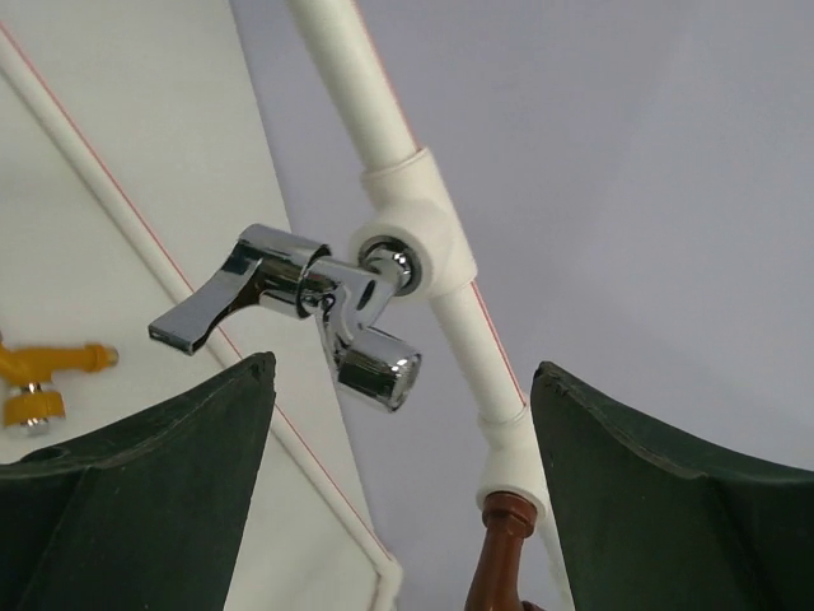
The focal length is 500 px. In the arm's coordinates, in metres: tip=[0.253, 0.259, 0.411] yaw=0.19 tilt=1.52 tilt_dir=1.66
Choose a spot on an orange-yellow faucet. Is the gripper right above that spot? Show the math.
Orange-yellow faucet: pixel (34, 401)
Going straight down, the gripper lands at: (399, 365)
Error right in the image ~ 0.059 m (measured parallel to the ground, though from here the point appears left of the landing spot)
Error up in the image ~ 0.077 m (measured parallel to the ground, though from here the point appears below the landing spot)
Image right, in the arm's axes = (cos(yaw), sin(yaw)) = (cos(0.19), sin(0.19)) = (0.982, 0.189)
Image up, in the arm's axes = (-sin(yaw), cos(yaw)) = (-0.189, 0.982)
Move = error right * image right + error up * image up = 0.059 * (0.982, 0.189) + 0.077 * (-0.189, 0.982) = (0.043, 0.087) m
New position = tip + move = (0.253, 0.259) + (0.043, 0.087) = (0.296, 0.346) m
Distance to move = sqrt(0.043**2 + 0.087**2) = 0.097 m
Lined up (within 0.02 m)? 0.097 >= 0.02, so no
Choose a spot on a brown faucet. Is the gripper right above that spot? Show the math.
Brown faucet: pixel (510, 516)
Going straight down, the gripper lands at: (399, 365)
Error right in the image ~ 0.140 m
Error up in the image ~ -0.019 m
Image right, in the arm's axes = (cos(yaw), sin(yaw)) = (cos(0.19), sin(0.19)) = (0.982, 0.189)
Image up, in the arm's axes = (-sin(yaw), cos(yaw)) = (-0.189, 0.982)
Move = error right * image right + error up * image up = 0.140 * (0.982, 0.189) + (-0.019) * (-0.189, 0.982) = (0.141, 0.008) m
New position = tip + move = (0.253, 0.259) + (0.141, 0.008) = (0.394, 0.267) m
Distance to move = sqrt(0.141**2 + 0.008**2) = 0.141 m
Lined up (within 0.02 m)? 0.141 >= 0.02, so no
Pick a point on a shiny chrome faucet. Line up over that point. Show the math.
Shiny chrome faucet: pixel (284, 273)
Going straight down, the gripper lands at: (399, 365)
Error right in the image ~ -0.013 m
Error up in the image ~ 0.040 m
Image right, in the arm's axes = (cos(yaw), sin(yaw)) = (cos(0.19), sin(0.19)) = (0.982, 0.189)
Image up, in the arm's axes = (-sin(yaw), cos(yaw)) = (-0.189, 0.982)
Move = error right * image right + error up * image up = -0.013 * (0.982, 0.189) + 0.040 * (-0.189, 0.982) = (-0.020, 0.037) m
New position = tip + move = (0.253, 0.259) + (-0.020, 0.037) = (0.233, 0.296) m
Distance to move = sqrt((-0.020)**2 + 0.037**2) = 0.042 m
Lined up already (within 0.02 m)? 0.042 >= 0.02, so no
